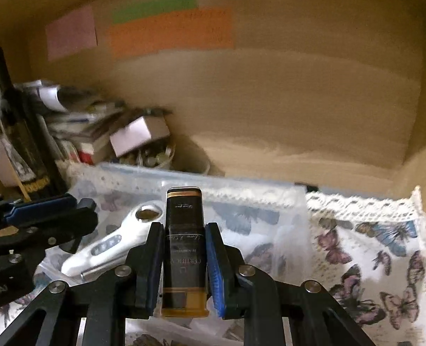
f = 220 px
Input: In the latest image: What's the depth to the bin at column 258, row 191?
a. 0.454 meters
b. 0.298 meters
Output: b.
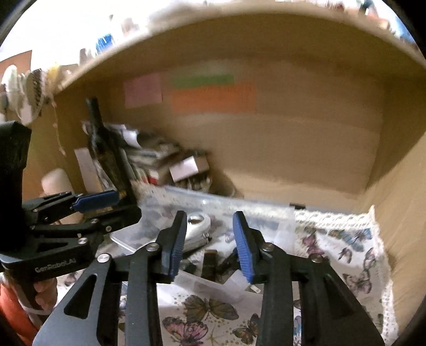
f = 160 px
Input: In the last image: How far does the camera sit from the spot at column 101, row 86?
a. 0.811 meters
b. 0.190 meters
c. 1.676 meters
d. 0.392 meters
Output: d.
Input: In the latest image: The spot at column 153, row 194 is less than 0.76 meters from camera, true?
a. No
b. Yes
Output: b.
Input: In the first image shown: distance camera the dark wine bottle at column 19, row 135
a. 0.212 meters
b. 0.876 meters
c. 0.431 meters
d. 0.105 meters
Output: a.
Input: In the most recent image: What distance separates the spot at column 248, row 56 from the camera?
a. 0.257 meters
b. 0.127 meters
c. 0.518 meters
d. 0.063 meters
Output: a.
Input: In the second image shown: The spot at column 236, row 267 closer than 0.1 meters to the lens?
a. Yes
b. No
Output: b.
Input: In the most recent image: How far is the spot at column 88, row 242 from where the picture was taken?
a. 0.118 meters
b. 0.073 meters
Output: b.
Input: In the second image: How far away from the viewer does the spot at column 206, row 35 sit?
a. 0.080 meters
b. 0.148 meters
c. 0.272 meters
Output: b.
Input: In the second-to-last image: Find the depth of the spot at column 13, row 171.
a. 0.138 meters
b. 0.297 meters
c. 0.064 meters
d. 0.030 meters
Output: b.
